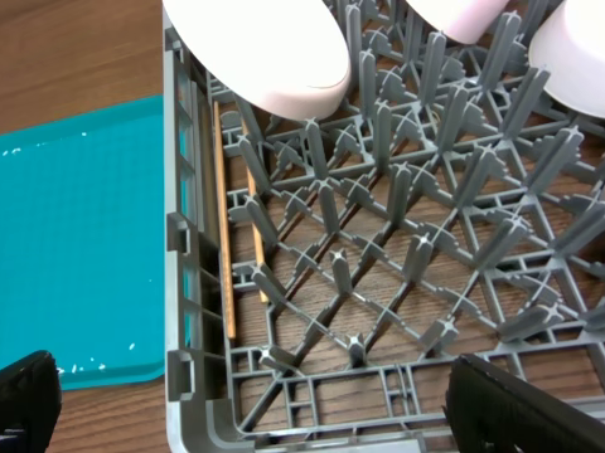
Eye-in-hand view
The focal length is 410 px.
how far left-right is the grey dish rack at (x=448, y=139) relative to the hand
Use meters. Answer in JSON. Use signs: + is left. -> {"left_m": -0.158}
Given the gripper's current pointing direction, how far ahead of the fingertips is the grey dish rack? Use meters. Answer in JSON. -> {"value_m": 0.260}
